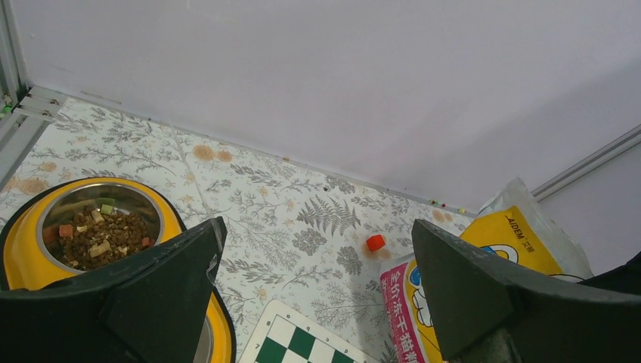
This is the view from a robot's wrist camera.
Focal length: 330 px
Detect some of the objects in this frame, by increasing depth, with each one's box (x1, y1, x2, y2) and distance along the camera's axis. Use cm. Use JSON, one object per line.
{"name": "yellow pet bowl", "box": [0, 178, 235, 362], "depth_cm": 36.9}
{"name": "small red cube", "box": [59, 225, 73, 237], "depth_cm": 42.0}
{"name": "brown pet food", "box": [45, 207, 153, 271], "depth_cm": 42.6}
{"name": "green white checkered board", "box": [240, 300, 376, 363], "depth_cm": 49.4}
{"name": "small red cube", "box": [366, 234, 386, 253], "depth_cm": 67.5}

